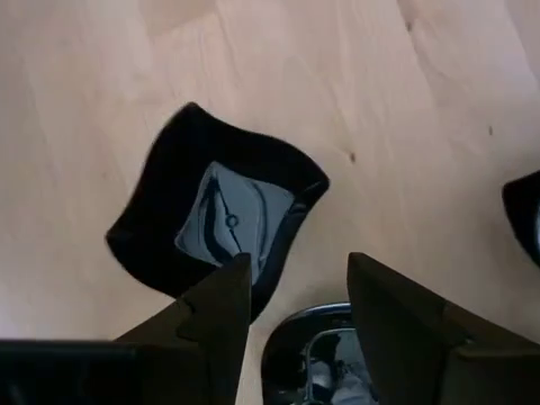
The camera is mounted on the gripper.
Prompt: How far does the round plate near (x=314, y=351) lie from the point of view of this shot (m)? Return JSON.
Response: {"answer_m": 0.185}

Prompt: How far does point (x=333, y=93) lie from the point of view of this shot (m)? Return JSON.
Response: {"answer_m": 0.205}

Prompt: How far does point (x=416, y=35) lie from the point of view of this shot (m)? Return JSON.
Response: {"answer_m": 0.198}

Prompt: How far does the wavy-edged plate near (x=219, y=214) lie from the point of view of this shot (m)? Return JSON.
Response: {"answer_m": 0.199}

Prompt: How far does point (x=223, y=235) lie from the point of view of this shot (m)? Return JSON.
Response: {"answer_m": 0.199}

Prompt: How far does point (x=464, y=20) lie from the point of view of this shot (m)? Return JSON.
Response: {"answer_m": 0.195}

